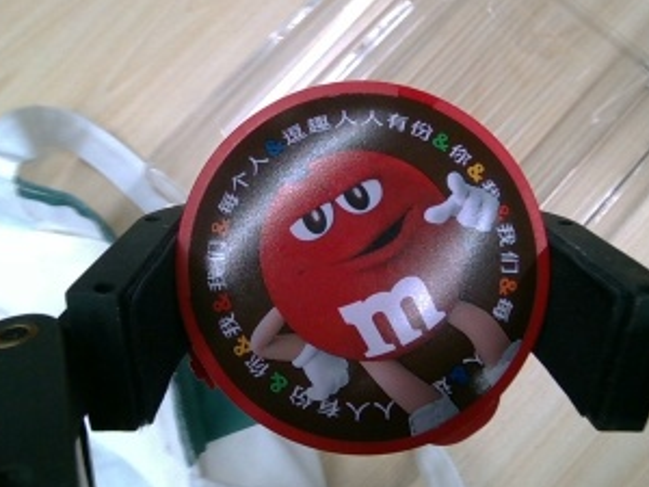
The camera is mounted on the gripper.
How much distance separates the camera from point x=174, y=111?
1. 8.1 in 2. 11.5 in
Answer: 2
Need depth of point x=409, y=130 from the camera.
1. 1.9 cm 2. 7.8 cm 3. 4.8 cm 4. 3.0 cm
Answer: 2
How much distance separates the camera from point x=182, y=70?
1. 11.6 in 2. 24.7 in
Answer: 1
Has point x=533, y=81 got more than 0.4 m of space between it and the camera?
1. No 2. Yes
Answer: 1
